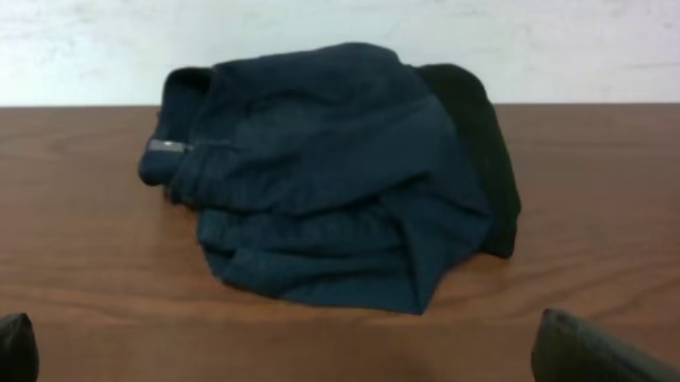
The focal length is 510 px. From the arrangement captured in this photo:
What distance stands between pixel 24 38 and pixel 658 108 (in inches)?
30.16

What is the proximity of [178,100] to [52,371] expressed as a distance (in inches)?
11.21

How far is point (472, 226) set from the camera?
1.217ft

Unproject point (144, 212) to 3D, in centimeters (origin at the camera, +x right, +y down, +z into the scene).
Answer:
(-16.8, 1.8, 42.0)

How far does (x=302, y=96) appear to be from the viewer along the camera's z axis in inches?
19.13

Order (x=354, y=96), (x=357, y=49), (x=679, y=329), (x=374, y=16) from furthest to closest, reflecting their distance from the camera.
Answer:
(x=374, y=16) → (x=357, y=49) → (x=354, y=96) → (x=679, y=329)

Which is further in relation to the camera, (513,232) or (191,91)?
(191,91)

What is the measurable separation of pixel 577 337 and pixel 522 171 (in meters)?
0.446

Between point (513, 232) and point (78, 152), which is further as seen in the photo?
point (78, 152)

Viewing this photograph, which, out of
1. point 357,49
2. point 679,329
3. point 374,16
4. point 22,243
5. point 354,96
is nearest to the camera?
point 679,329

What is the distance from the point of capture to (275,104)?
1.570 feet

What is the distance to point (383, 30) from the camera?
58.5 centimetres

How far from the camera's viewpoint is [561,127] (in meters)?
0.598

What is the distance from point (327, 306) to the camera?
0.344 metres

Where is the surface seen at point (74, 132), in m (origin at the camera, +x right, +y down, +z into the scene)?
(-0.299, -0.066, 0.538)

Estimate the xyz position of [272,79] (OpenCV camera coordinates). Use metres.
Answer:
(-0.067, -0.110, 0.493)

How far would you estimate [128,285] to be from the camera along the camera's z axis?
0.347 m

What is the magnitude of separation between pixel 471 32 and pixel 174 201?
396mm

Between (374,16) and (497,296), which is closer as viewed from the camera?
(497,296)

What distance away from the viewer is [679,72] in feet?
2.131

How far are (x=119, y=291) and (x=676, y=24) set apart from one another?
2.153 feet

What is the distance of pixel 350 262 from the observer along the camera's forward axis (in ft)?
1.174

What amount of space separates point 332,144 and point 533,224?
0.179 meters
